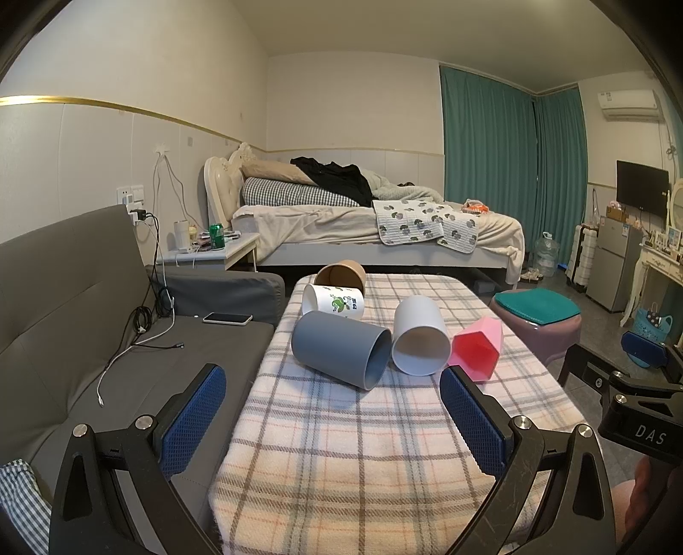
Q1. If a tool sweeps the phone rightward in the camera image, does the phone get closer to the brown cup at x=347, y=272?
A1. yes

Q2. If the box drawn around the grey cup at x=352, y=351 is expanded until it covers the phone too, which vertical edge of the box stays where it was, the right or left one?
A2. right

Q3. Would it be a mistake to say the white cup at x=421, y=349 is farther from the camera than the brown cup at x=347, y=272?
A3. yes

